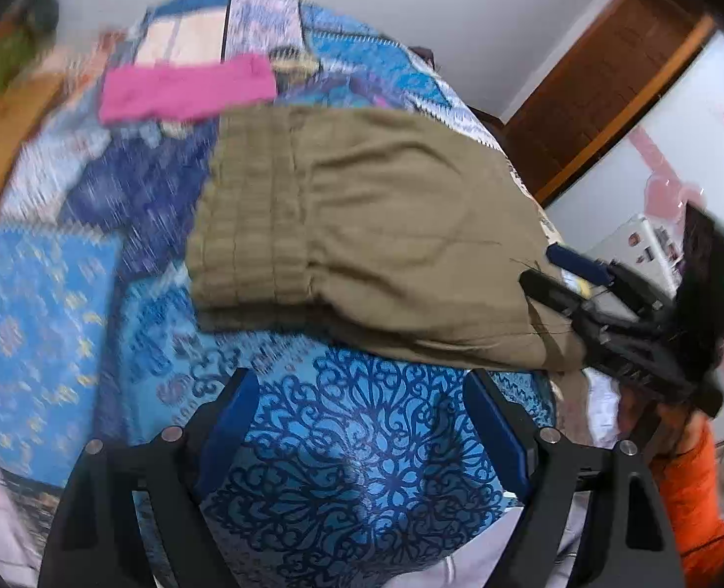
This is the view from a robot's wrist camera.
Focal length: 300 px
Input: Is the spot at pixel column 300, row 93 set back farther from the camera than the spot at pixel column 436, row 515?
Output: Yes.
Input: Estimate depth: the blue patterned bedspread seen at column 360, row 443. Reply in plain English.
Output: The blue patterned bedspread seen at column 360, row 443 sits 0.105m from the camera.
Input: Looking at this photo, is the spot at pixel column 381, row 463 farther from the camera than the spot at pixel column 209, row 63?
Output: No.
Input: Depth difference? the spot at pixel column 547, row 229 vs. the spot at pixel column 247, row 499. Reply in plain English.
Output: The depth gap between the spot at pixel column 247, row 499 and the farther spot at pixel column 547, row 229 is 0.302m.
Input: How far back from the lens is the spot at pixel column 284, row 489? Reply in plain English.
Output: Relative to the camera, the spot at pixel column 284, row 489 sits at a depth of 0.089m.
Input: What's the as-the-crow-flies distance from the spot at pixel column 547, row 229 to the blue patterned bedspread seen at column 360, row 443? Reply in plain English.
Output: distance from the spot at pixel column 547, row 229 to the blue patterned bedspread seen at column 360, row 443 is roughly 0.424m
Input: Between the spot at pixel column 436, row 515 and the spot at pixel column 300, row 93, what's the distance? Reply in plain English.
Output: The actual distance between the spot at pixel column 436, row 515 and the spot at pixel column 300, row 93 is close to 0.359m.
